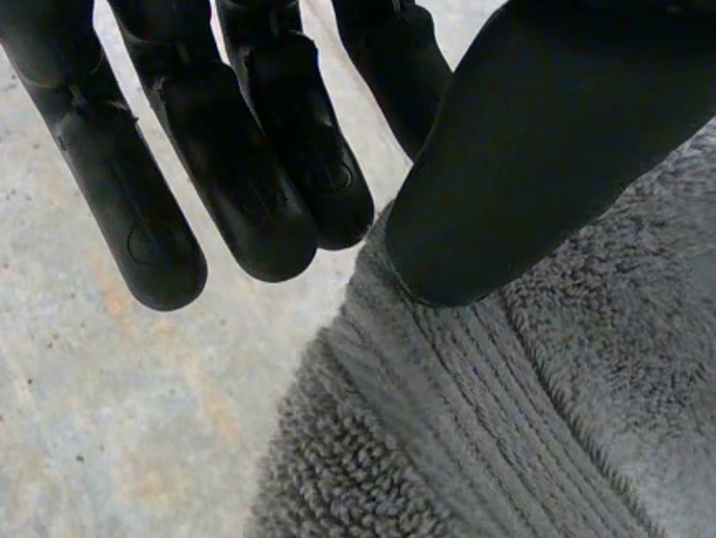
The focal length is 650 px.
Query: If I'm looking through this camera, how far away is the point at 15,442?
a: 625 mm b: 909 mm
Result: a: 625 mm
Query: Depth estimate for the point at 176,358, please.
a: 432 mm b: 651 mm c: 287 mm
Result: b: 651 mm
Query: Can you measure the point at 227,381 to the point at 95,227?
a: 49 mm b: 213 mm c: 102 mm d: 24 mm
Result: b: 213 mm
Query: What's the distance to the point at 227,381 from the camera position?
a: 649 mm b: 2980 mm c: 1391 mm d: 6383 mm
Result: a: 649 mm
Query: What's the camera's distance to the point at 95,227?
a: 674 mm b: 369 mm
Result: a: 674 mm
Query: Say how far the point at 283,369 is from the point at 53,257.
a: 152 mm b: 265 mm
Result: b: 265 mm
Query: Depth to the point at 204,432, please.
a: 1245 mm b: 637 mm
Result: b: 637 mm
Query: Please tell me the depth of the point at 283,369 as seen from the camera.
a: 655 mm b: 431 mm c: 283 mm d: 186 mm
Result: a: 655 mm
